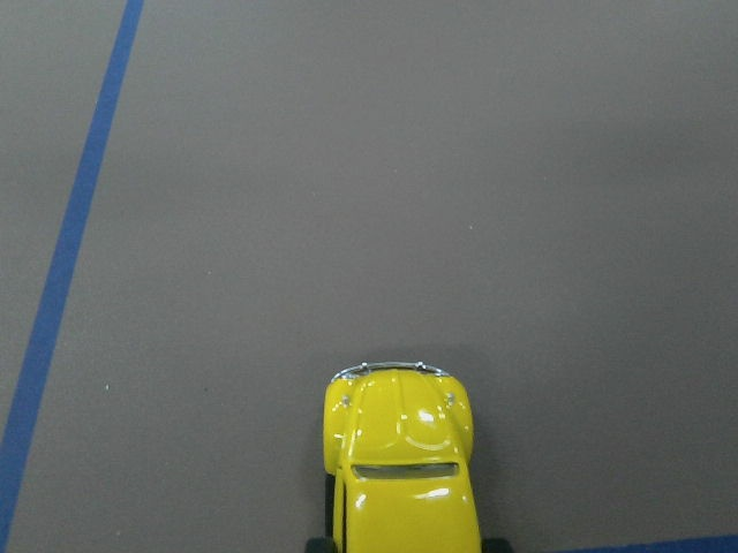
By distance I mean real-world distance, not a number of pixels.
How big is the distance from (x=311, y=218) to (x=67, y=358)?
0.114 meters

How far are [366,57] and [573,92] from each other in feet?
0.392

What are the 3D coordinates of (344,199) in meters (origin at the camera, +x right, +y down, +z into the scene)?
(-0.012, -0.037, 0.252)

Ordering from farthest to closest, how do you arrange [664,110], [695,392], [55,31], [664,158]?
[55,31] → [664,110] → [664,158] → [695,392]

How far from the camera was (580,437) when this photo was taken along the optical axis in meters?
0.195

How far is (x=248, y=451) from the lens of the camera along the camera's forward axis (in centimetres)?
18.9

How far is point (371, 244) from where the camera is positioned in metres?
0.239

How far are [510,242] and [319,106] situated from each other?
126 mm

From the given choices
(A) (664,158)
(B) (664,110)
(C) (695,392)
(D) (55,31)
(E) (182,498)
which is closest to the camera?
(E) (182,498)

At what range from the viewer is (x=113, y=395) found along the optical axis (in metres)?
0.198

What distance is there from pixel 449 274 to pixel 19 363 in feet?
0.570

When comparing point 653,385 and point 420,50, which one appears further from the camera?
point 420,50

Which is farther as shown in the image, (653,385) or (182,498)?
(653,385)

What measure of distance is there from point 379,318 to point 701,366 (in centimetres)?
12.9

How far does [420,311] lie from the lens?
221 millimetres

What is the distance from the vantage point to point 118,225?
0.240 meters

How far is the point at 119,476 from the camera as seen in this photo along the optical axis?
0.600 ft

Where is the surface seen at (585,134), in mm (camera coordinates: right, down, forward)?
(114, -76, 282)

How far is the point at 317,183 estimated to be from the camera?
25.7cm

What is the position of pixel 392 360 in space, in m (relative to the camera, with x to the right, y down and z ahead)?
(0.009, 0.032, 0.209)

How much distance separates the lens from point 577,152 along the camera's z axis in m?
0.274

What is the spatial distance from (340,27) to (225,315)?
0.204m

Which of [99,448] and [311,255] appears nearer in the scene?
[99,448]
